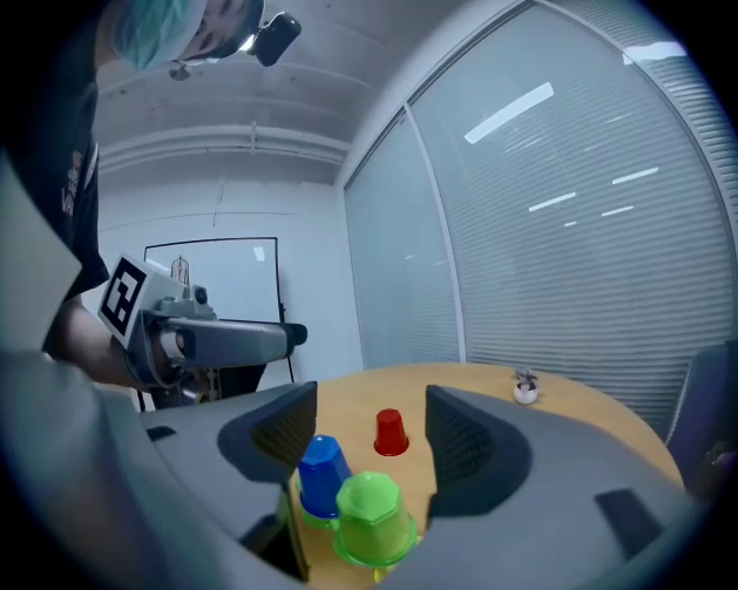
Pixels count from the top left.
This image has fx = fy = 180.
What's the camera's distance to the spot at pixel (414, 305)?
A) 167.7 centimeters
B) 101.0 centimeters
B
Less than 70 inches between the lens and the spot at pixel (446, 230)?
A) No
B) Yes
B
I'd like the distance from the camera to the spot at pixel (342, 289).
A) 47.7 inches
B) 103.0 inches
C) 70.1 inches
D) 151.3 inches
C
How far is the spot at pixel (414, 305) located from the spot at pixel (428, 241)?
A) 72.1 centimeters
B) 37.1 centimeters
B
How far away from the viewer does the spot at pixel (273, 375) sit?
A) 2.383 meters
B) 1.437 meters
B
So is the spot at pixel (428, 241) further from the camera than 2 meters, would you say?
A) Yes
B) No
B
